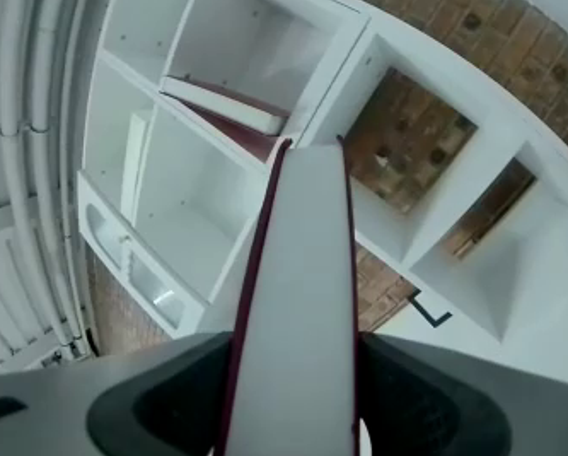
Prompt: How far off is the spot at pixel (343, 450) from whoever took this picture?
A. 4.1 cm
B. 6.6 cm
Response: B

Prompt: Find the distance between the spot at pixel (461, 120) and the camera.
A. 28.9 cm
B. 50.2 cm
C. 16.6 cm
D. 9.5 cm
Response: B

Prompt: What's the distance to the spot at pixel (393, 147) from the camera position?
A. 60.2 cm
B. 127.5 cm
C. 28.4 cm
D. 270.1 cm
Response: A

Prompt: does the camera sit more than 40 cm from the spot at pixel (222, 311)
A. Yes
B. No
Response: A

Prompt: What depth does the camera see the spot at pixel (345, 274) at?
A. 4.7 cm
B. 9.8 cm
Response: B

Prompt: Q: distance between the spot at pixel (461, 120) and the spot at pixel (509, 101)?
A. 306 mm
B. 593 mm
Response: A

